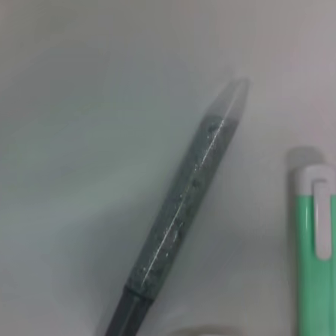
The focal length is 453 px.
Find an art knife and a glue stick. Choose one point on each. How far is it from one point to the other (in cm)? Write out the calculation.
Art knife: at (316, 270), depth ≈ 17.8 cm
Glue stick: at (180, 225), depth ≈ 18.9 cm
Gap across the image ≈ 5.3 cm
Depth gap = 18.9 − 17.8 = 1.1 cm
Distance = √(gap across the image² + depth gap²) = √(5.3² + 1.1²) = 5.4 cm
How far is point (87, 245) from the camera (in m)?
0.204
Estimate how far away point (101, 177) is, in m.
0.204
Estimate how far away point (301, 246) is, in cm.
18.0
